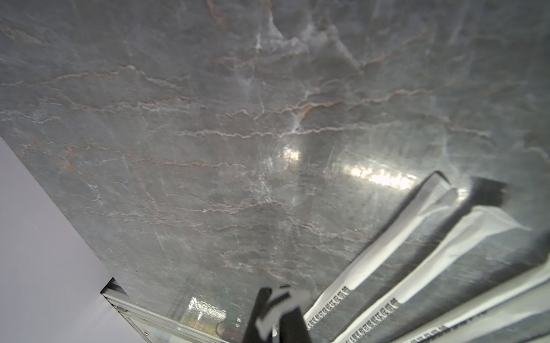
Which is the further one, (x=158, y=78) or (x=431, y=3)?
(x=158, y=78)

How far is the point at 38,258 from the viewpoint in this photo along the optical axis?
259mm

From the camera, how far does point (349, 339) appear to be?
190mm

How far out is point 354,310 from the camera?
0.545 feet

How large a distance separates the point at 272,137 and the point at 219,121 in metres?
0.026

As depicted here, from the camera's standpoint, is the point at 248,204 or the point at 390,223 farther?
the point at 248,204

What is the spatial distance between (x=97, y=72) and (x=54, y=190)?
0.151 meters

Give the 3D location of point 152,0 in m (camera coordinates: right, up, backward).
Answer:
(-0.045, 0.058, -0.080)

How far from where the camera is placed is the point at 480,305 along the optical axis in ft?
0.385

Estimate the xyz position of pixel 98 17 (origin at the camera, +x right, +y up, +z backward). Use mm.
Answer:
(-72, 59, -88)

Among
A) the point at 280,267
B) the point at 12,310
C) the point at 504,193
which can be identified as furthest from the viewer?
the point at 12,310

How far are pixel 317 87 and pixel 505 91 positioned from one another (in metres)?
0.056

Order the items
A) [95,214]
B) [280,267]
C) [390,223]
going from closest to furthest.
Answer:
[390,223] < [280,267] < [95,214]

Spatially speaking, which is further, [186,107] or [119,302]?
[119,302]

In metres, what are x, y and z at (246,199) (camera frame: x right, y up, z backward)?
(-0.016, -0.015, -0.126)

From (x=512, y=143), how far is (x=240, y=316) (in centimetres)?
26.5

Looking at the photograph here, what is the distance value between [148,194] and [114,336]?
455 millimetres

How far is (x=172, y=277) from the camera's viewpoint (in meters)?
0.232

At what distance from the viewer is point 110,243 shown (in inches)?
8.77

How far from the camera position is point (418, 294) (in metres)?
0.134

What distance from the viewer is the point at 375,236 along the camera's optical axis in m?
0.116

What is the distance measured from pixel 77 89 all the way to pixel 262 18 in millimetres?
107

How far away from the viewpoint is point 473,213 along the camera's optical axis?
90mm
